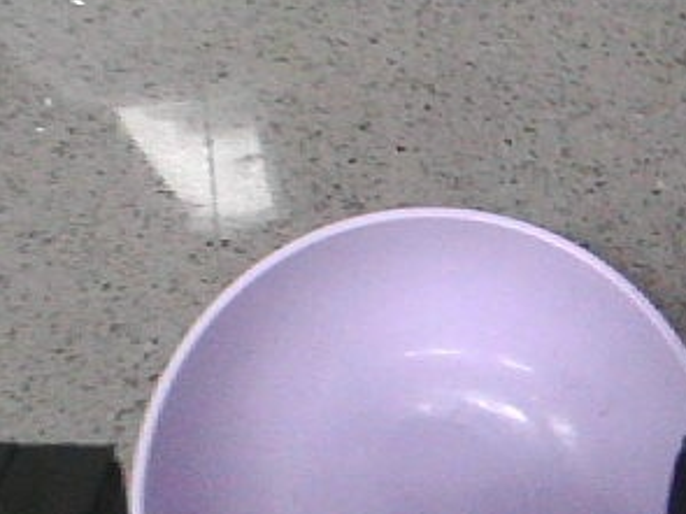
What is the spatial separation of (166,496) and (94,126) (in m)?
0.144

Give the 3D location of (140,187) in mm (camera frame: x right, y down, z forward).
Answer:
(-61, -21, 357)

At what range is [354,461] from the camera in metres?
0.307

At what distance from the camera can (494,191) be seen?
0.349 meters

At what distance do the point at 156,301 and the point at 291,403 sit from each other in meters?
0.062

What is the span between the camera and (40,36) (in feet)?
1.255

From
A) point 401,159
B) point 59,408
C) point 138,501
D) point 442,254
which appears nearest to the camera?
point 138,501

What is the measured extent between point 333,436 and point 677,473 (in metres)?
0.204

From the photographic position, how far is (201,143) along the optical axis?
36.2cm

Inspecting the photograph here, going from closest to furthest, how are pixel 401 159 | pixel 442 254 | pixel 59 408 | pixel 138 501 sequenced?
pixel 138 501
pixel 442 254
pixel 59 408
pixel 401 159

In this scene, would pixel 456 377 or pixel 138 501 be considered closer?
pixel 138 501

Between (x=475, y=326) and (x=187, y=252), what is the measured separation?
94 mm

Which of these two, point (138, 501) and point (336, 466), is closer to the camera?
point (138, 501)

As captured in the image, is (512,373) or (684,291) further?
(684,291)

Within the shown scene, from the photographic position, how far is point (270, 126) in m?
0.363

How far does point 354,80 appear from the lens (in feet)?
1.208

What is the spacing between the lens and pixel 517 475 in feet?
0.991

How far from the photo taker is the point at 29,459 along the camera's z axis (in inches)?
4.22

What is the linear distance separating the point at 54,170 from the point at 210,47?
0.063 meters

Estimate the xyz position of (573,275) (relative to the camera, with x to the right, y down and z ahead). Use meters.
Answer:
(0.057, 0.005, 0.282)

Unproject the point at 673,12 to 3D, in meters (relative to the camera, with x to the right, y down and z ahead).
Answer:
(0.108, -0.080, 0.373)

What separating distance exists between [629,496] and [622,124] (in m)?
0.126

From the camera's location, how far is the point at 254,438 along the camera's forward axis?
0.969 feet
